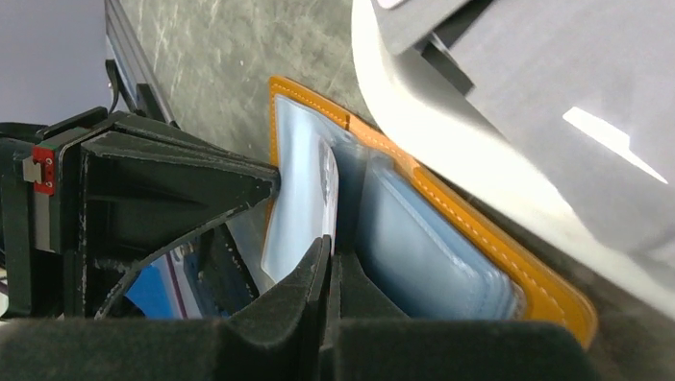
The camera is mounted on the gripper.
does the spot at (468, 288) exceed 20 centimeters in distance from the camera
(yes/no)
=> no
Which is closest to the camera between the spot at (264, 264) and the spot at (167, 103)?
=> the spot at (264, 264)
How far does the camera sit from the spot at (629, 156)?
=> 4.0 centimeters
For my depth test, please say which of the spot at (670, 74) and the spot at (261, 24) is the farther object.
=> the spot at (261, 24)
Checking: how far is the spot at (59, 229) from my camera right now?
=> 17.7 centimeters
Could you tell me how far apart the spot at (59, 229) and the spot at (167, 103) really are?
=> 22.1 centimeters
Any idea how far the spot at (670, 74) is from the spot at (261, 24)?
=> 18.5 centimeters
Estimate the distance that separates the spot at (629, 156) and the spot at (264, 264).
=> 20.3 centimeters
